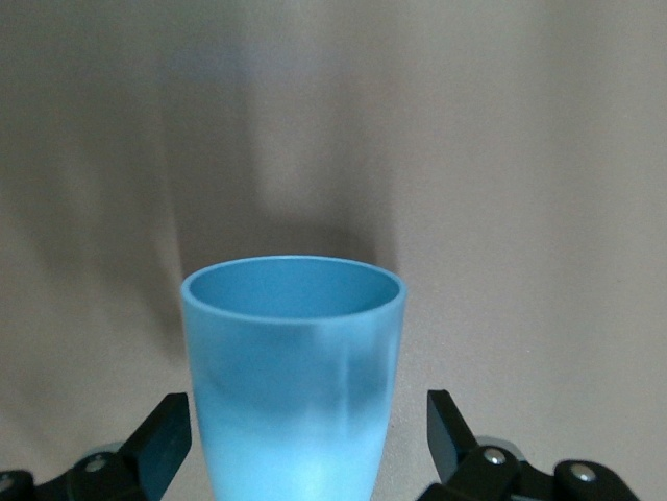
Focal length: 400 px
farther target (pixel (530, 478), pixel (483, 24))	Pixel (483, 24)
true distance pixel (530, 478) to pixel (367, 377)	5.6 centimetres
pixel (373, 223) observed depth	18.9 centimetres
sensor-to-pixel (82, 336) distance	17.7 centimetres
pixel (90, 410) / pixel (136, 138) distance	12.4 centimetres
